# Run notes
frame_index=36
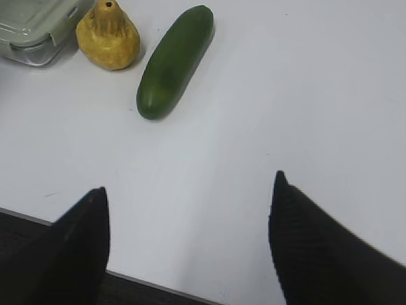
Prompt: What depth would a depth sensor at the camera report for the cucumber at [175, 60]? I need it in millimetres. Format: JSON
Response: {"result_mm": 403}

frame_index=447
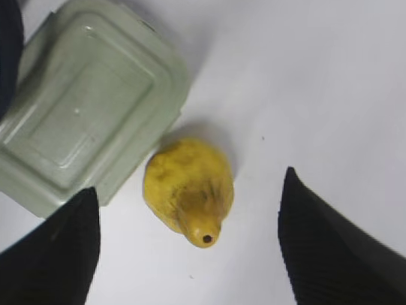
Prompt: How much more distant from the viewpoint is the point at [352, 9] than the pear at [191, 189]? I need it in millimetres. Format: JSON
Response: {"result_mm": 58}

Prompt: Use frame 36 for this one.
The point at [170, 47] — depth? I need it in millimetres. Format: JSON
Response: {"result_mm": 410}

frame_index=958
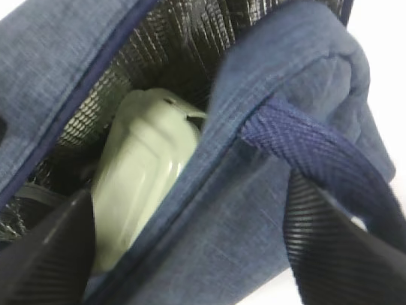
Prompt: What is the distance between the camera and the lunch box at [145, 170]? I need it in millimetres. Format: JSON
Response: {"result_mm": 192}

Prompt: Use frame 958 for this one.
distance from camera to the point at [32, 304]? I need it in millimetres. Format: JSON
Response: {"result_mm": 77}

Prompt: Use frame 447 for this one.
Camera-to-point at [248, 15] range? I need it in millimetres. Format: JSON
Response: {"result_mm": 297}

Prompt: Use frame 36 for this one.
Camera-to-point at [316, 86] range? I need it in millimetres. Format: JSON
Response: {"result_mm": 442}

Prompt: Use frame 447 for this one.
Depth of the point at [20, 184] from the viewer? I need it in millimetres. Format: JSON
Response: {"result_mm": 239}

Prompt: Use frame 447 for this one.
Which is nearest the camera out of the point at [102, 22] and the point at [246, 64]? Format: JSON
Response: {"result": "point at [102, 22]"}

